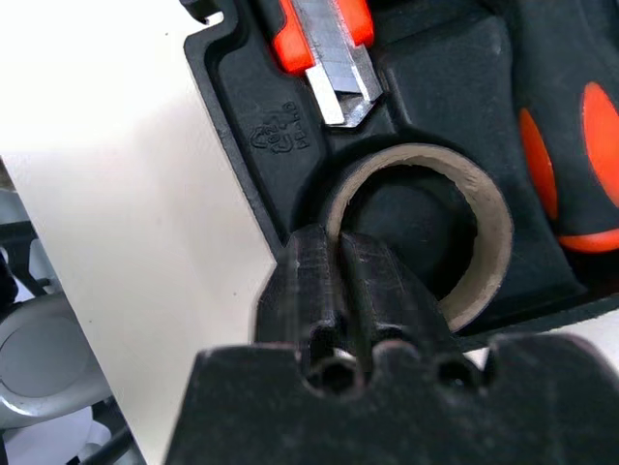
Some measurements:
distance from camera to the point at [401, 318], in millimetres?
The camera sees the point at [401, 318] at a depth of 67 millimetres.
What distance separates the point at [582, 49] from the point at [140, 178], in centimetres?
The real-world distance between the point at [582, 49] and the point at [140, 178] is approximately 14.5 centimetres.
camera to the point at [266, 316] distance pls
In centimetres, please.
The depth of the point at [266, 316] is 7.0 centimetres.
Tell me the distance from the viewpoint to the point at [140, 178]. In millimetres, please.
In this image, the depth of the point at [140, 178] is roughly 140 millimetres.
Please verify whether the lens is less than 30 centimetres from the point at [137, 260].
Yes
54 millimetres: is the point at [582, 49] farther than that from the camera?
Yes
